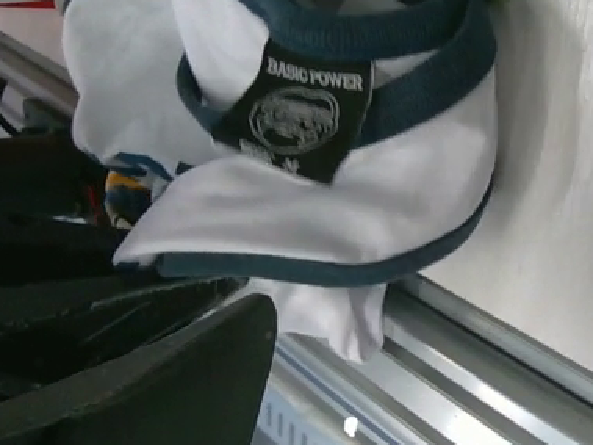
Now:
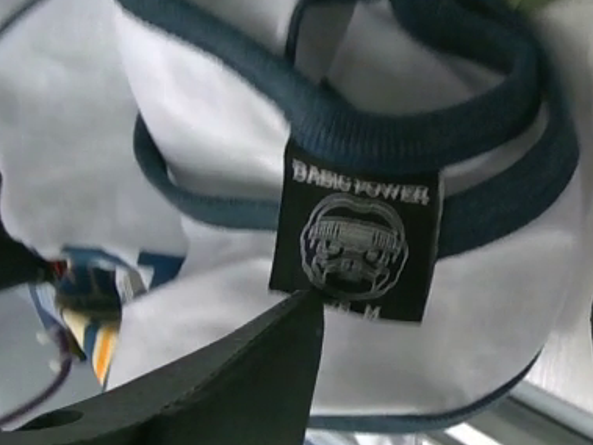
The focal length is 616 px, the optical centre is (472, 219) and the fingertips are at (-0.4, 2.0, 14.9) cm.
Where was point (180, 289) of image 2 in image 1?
[187, 176]
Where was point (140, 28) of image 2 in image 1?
out of view
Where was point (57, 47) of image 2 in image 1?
out of view
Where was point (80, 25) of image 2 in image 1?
out of view
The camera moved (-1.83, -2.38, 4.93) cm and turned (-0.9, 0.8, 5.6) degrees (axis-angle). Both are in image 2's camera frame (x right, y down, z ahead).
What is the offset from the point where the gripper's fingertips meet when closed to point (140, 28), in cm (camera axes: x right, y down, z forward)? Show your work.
In image 1: out of view, so can't triangulate
Depth ~ 15.4 cm
Right of the camera = (x - centre x) * depth / focal length = (140 - 472) * 15.4 / 616 = -8.3 cm
Down from the camera = (y - centre y) * depth / focal length = (28 - 219) * 15.4 / 616 = -4.8 cm
Offset = (right, down, depth) - fingertips = (-8.3, -4.8, 15.4) - (-0.4, 2.0, 14.9) = (-7.9, -6.8, 0.5) cm
If I closed now, would that point be between the fingertips? no
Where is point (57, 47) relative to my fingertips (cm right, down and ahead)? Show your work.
In image 1: out of view, so can't triangulate
Depth ~ 19.1 cm
Right of the camera ~ -13.1 cm
Down from the camera ~ -5.4 cm
Offset = (right, down, depth) - fingertips = (-13.1, -5.4, 19.1) - (-0.4, 2.0, 14.9) = (-12.7, -7.4, 4.2) cm
If I closed now, would that point be between the fingertips? no
